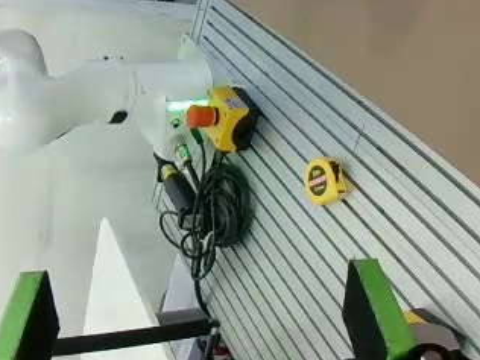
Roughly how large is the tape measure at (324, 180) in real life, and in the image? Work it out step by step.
True size: about 5.9 cm
Endpoints: (317, 158), (331, 202)
Size in pixels = sqrt((331 - 317)^2 + (202 - 158)^2) = 46 px
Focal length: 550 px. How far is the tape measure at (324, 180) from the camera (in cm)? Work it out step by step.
Depth = focal length * true size / size in pixels = 550 * 5.9 / 46 = 70.5 cm
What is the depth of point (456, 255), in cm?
51.0
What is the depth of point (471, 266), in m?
0.491
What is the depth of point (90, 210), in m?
2.306
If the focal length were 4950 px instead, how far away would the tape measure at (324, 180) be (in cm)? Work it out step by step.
Depth = focal length * true size / size in pixels = 4950 * 5.9 / 46 = 634.9 cm
